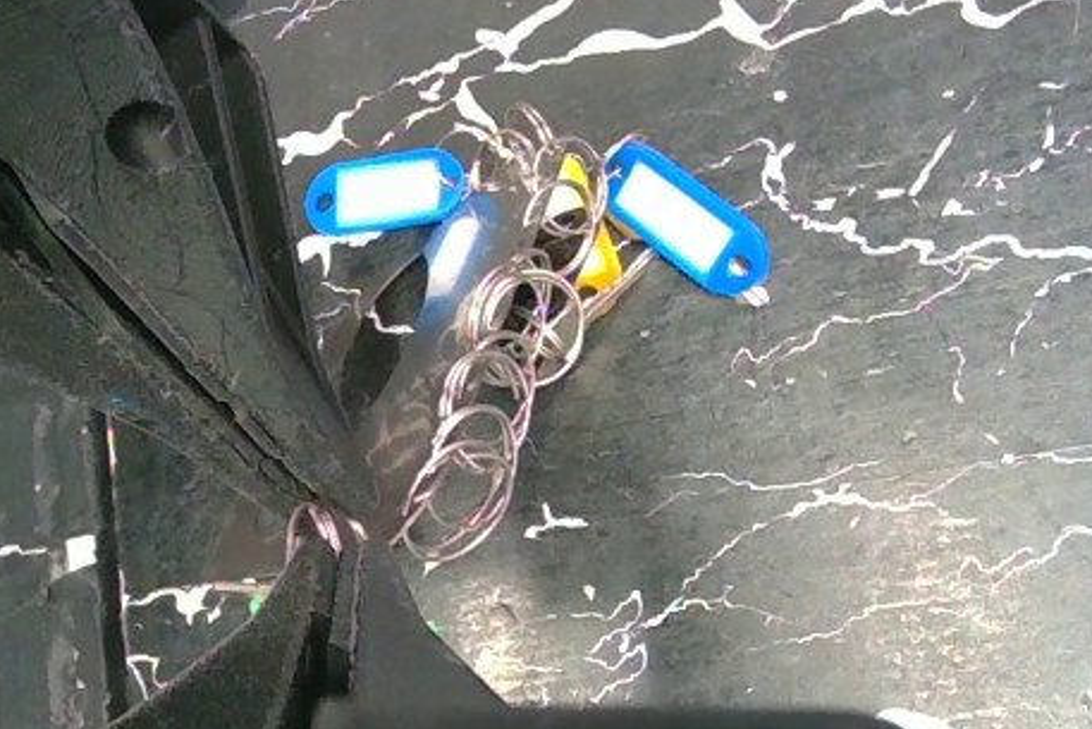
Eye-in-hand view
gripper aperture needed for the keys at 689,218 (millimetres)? Approximately 20 mm
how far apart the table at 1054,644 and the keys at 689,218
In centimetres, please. Approximately 12.7 cm
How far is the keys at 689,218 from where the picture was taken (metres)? Approximately 0.257 m
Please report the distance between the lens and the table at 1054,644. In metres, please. Approximately 0.228 m
